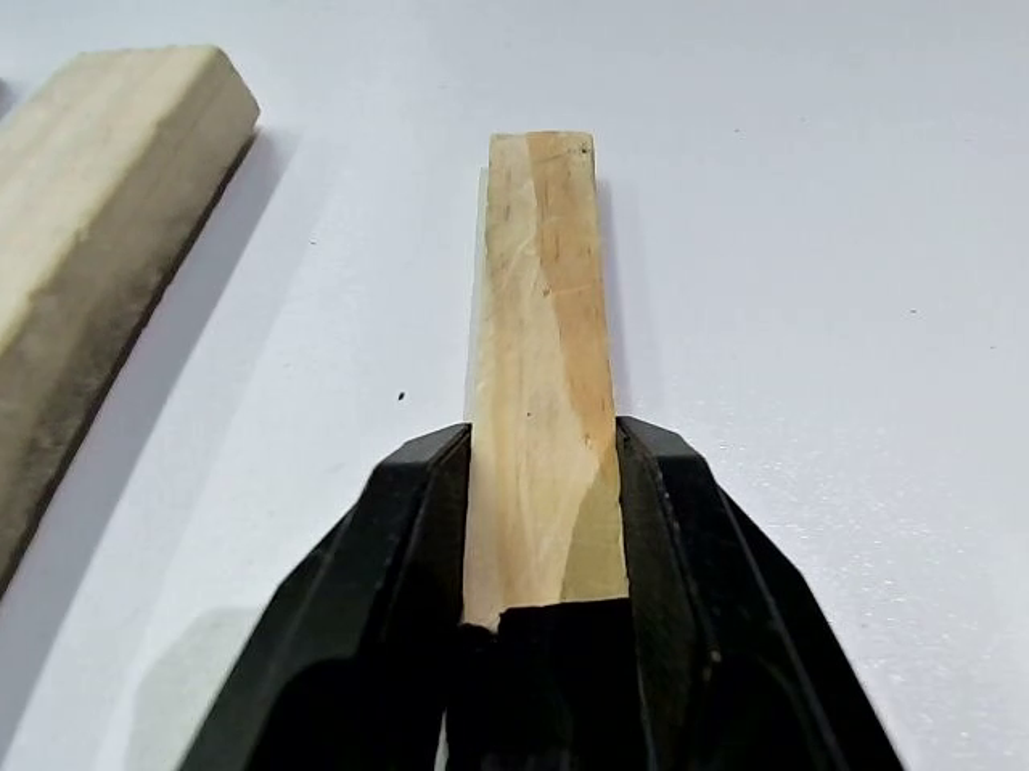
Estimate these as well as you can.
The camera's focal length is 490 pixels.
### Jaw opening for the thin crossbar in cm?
Approximately 2.9 cm.

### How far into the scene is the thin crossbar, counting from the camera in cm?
I'd estimate 11.3 cm.

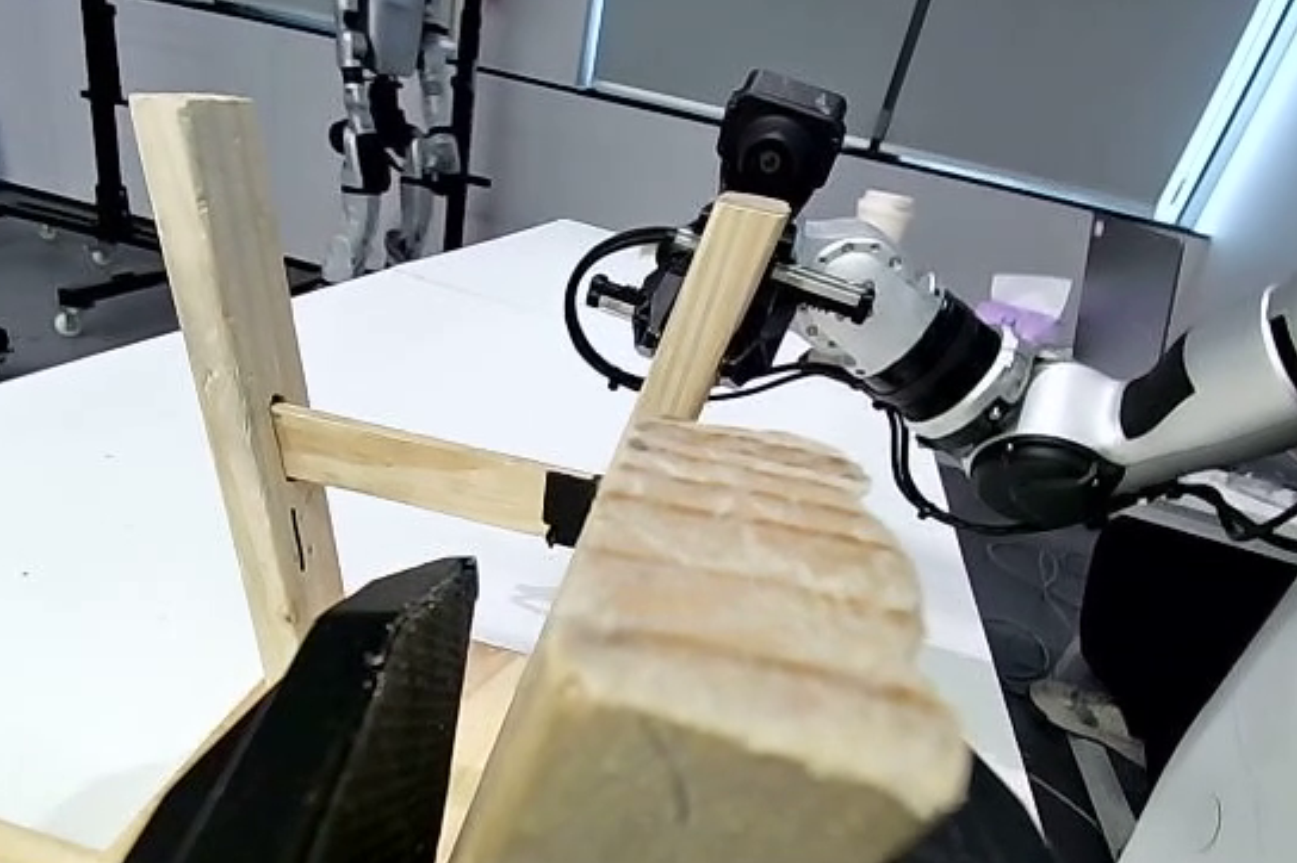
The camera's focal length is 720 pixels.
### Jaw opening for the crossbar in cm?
Approximately 2.2 cm.

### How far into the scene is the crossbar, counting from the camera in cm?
I'd estimate 22.2 cm.

